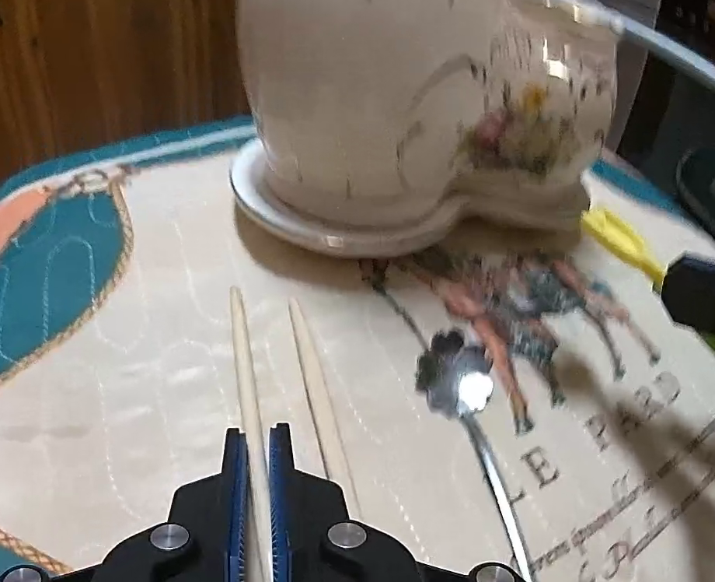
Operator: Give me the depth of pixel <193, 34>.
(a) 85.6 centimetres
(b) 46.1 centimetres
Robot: a
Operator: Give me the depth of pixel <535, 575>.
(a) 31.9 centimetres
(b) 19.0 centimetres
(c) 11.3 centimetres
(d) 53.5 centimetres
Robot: c
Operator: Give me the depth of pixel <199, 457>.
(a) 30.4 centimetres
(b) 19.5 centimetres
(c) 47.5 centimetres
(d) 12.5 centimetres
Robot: d
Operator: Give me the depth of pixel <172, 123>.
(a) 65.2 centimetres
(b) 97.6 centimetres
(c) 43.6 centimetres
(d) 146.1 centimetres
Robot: b
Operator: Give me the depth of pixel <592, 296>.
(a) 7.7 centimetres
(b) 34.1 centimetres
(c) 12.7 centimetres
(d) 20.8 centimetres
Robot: d
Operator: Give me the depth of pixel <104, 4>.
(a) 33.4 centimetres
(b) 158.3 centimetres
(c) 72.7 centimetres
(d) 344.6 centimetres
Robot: c
